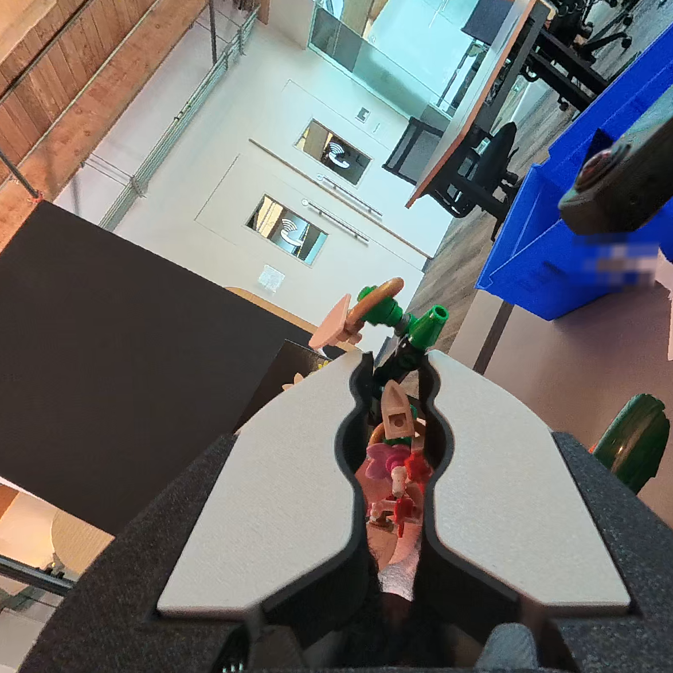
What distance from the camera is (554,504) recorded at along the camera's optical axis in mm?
71

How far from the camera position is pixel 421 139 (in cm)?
336.4

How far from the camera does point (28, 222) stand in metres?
0.612

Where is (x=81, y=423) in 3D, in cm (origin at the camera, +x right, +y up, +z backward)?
(-26.5, -9.7, -52.1)

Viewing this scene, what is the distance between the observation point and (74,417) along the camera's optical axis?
524 mm

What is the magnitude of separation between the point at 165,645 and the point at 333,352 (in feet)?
1.553

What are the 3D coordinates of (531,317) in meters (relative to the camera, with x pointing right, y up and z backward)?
(0.264, 0.023, -0.594)

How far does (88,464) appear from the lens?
50.6 centimetres

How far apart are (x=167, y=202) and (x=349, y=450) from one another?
211.57 inches

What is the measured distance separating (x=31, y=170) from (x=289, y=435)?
489.7 cm

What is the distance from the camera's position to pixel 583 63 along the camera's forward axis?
116.93 inches

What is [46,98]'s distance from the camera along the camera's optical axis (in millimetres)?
4101

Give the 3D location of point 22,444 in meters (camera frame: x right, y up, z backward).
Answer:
(-0.322, -0.118, -0.517)

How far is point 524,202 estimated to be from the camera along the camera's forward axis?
23.18 inches

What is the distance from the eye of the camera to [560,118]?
12.032ft
